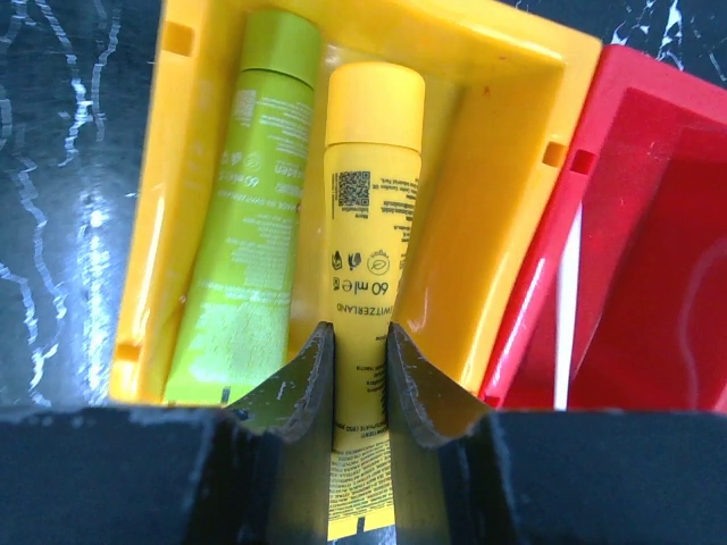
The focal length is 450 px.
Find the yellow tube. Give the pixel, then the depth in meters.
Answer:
(369, 182), 0.120 meters

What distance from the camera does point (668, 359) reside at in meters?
0.21

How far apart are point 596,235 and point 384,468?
0.17 metres

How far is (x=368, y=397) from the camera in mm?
129

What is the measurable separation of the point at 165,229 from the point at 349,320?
0.189ft

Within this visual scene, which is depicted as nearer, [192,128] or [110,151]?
[192,128]

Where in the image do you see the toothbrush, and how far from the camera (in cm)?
(567,301), 21.1 cm

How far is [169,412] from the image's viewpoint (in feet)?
0.11

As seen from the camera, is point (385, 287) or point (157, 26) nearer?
point (385, 287)

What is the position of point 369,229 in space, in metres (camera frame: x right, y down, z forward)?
(0.000, -0.013, 0.121)

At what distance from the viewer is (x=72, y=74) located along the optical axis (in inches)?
6.83

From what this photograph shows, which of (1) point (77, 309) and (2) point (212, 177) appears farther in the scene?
(1) point (77, 309)

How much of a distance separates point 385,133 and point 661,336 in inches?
7.23

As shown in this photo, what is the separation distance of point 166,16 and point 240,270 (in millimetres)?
84

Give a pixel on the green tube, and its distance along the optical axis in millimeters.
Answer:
[256,204], 161 millimeters

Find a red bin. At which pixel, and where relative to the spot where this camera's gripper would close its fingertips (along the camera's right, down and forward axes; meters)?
(648, 227), offset (0.151, -0.046, 0.086)

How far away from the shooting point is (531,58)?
13.4 cm

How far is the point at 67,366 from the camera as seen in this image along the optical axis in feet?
0.69

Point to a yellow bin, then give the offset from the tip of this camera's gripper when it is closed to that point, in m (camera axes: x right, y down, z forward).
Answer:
(489,170), offset (0.046, -0.059, 0.015)

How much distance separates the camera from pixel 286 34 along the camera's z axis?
0.511 ft

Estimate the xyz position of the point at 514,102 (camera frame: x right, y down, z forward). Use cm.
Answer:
(5.2, -6.2, 15.8)

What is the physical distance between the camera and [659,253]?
22.7 centimetres
